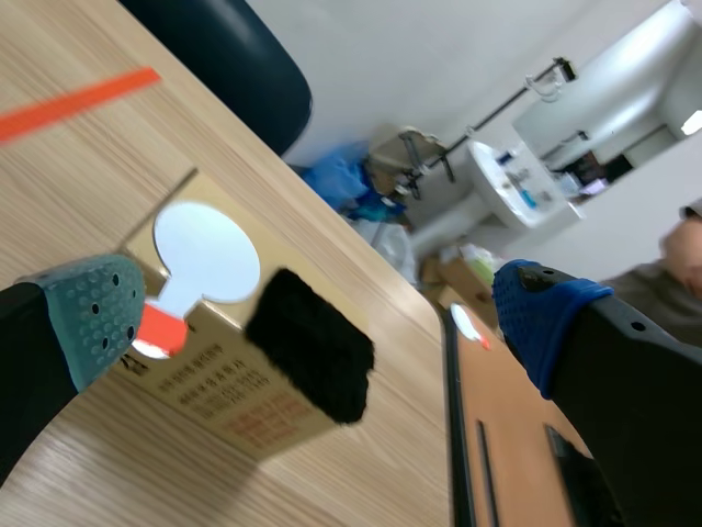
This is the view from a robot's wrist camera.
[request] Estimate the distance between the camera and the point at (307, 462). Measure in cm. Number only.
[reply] 36.7
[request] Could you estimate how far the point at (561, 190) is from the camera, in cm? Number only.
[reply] 240.5
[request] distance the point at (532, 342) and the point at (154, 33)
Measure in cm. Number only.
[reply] 65.6
